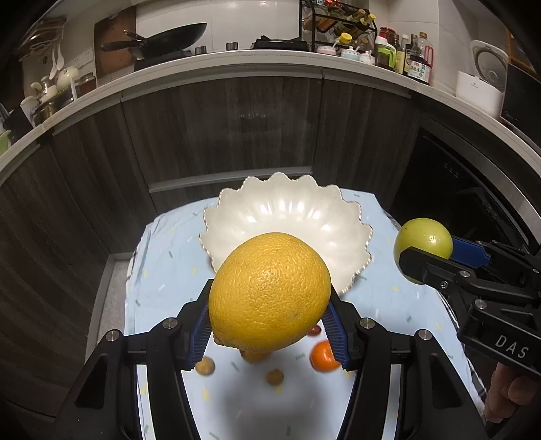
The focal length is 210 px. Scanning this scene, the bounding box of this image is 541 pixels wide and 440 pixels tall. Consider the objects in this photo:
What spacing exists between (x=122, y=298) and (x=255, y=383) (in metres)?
0.88

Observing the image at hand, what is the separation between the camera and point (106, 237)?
0.76 meters

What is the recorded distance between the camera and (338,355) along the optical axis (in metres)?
0.07

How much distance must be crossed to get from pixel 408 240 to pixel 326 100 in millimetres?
570

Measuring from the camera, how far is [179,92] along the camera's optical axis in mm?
441

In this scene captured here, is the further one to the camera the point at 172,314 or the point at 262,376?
the point at 172,314

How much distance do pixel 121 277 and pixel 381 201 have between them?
1.32 m

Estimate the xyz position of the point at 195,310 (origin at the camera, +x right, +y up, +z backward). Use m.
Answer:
(-0.031, -0.035, -0.081)

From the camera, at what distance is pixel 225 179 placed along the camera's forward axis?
0.67m

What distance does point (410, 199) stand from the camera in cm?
69.5

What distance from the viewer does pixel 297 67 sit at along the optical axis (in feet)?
1.44

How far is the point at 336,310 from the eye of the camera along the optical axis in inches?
3.38

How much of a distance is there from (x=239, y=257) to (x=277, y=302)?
2.5 centimetres

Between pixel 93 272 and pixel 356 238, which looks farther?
pixel 93 272

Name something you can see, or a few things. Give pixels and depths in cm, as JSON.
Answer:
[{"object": "apple", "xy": [423, 242], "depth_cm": 10.7}, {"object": "white counter", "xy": [236, 57], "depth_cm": 38.5}, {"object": "white scalloped bowl", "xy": [287, 217], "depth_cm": 43.2}]

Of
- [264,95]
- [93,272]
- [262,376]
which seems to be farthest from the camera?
[93,272]

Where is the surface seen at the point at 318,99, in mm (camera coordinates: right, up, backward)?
(149, 387, -517)

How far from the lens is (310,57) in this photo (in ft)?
1.32
